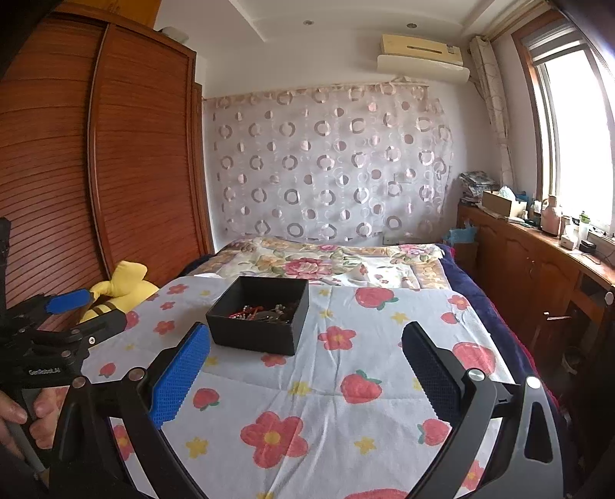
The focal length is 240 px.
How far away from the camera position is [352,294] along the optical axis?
0.45 meters

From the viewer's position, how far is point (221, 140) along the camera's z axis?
2.04 m

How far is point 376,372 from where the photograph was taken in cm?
26.5

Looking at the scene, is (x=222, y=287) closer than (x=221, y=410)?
No

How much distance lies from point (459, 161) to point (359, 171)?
3.245 feet

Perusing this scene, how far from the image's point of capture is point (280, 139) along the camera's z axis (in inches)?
77.39

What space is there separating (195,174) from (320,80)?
143.4 centimetres

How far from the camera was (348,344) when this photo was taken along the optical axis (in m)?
0.32

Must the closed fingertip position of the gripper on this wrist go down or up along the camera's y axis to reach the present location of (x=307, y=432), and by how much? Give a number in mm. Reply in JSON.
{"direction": "down", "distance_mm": 139}

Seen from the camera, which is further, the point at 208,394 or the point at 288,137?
the point at 288,137

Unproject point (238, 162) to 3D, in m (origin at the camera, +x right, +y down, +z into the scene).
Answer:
(-0.654, -0.930, 2.099)

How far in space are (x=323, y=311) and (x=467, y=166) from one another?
2216 millimetres

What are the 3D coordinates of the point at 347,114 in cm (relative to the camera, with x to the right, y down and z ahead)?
(36.3, -127.0, 179.0)

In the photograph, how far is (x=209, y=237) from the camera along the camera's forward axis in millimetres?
2301

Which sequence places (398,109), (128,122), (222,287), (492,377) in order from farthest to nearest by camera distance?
1. (398,109)
2. (128,122)
3. (222,287)
4. (492,377)

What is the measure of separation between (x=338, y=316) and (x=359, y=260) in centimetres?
94.0

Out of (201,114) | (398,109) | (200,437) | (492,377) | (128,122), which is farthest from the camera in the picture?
(201,114)

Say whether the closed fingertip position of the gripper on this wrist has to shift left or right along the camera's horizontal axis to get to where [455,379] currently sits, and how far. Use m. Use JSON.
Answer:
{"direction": "right", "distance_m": 0.049}

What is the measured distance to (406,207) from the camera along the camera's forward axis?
1987 millimetres

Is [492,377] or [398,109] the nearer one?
[492,377]

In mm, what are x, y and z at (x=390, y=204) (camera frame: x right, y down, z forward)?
(760, -498, 2018)

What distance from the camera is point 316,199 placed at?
83.45 inches

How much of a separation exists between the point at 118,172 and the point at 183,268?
26.37 inches

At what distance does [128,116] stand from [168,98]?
328 millimetres

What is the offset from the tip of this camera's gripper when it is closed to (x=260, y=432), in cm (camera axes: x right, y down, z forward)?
(-4.8, 14.3, 6.3)

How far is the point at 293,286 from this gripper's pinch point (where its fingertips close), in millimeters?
270

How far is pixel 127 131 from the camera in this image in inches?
27.46
